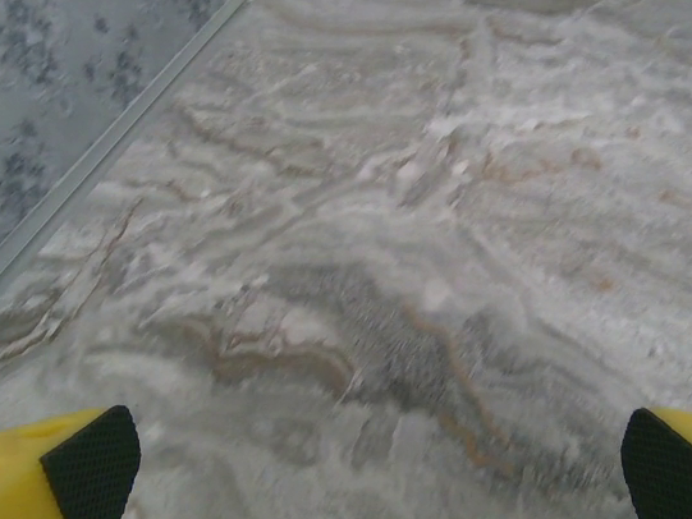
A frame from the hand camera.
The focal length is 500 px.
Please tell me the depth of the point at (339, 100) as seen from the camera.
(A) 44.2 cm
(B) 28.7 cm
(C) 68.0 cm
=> B
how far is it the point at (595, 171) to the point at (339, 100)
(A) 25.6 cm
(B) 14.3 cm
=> B
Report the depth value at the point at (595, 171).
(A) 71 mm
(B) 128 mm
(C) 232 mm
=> C
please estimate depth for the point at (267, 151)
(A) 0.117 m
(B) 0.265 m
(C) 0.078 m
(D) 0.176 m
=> B
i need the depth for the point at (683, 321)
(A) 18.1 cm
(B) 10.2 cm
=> A
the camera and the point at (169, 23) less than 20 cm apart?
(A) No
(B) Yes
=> A
